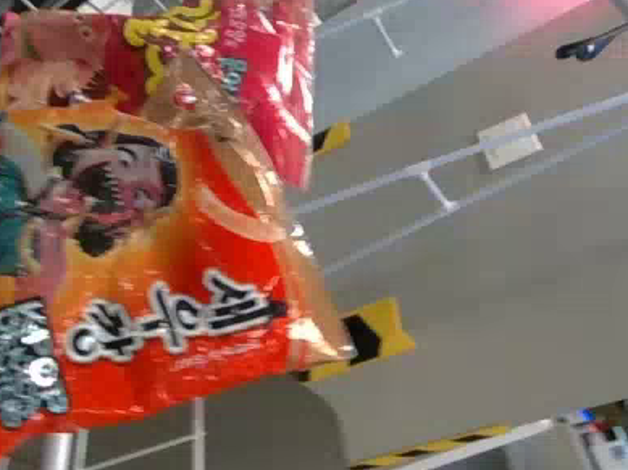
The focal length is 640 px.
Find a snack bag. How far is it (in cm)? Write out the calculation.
Position in the image: (251, 37)
Endpoints: (8, 14), (312, 87)
Apparent size = sqrt((312 - 8)**2 + (87 - 14)**2) = 313 px
Real size ~ 19.2 cm
Distance from the camera = focal length * real size / apparent size = 640 * 19.2 / 313 = 39.3 cm
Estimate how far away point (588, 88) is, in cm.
147.7
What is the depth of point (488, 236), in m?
1.414
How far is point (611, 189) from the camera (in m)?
1.301
